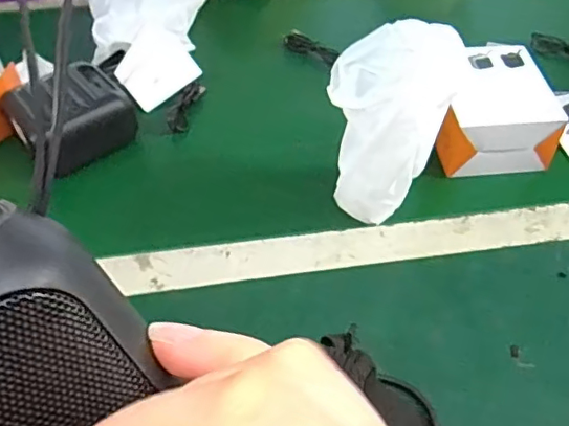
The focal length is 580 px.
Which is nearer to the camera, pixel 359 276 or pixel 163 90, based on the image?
pixel 359 276

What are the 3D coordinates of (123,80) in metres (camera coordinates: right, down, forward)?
(-0.160, -0.133, 0.593)

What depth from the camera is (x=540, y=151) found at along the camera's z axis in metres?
0.507

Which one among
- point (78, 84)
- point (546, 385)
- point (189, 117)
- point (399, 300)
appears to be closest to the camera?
point (546, 385)

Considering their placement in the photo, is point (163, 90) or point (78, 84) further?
point (163, 90)

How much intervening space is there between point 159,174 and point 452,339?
1.092 ft

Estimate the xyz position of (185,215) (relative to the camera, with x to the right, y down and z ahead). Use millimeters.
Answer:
(-101, 2, 615)

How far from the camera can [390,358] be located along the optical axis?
0.407 m

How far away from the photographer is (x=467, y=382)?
39.5cm

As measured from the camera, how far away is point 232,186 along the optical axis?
62.3cm

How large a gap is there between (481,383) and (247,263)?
0.631 ft

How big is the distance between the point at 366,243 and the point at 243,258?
0.325 feet

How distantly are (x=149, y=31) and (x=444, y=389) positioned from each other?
1.446ft

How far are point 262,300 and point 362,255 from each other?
0.285 ft

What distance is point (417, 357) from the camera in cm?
40.8

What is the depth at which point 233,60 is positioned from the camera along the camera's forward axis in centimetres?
78.8

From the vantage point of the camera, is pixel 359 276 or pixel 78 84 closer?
pixel 359 276

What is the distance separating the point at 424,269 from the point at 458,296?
33 mm

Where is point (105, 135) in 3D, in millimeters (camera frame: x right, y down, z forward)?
(-159, -69, 531)

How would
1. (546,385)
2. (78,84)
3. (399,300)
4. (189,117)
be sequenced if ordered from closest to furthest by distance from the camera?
(546,385) → (399,300) → (78,84) → (189,117)

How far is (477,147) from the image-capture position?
50.1cm

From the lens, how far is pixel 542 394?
385mm

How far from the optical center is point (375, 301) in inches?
17.13
